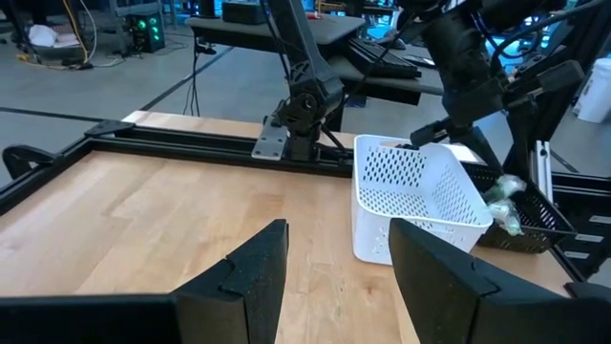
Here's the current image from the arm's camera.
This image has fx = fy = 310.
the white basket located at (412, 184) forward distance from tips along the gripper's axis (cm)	37.2
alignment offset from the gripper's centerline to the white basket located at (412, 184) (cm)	15.9 right; 13.1 down
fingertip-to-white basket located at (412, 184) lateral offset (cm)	15.9 right
